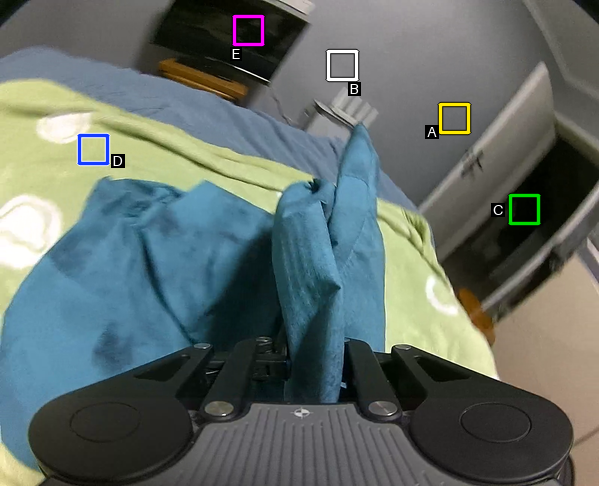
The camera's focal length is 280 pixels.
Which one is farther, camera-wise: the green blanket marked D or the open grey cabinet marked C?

The open grey cabinet.

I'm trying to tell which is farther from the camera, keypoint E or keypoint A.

Keypoint A.

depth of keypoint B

Around 1450 mm.

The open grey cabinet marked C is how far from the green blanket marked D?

Around 3781 mm.

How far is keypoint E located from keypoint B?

Around 644 mm.

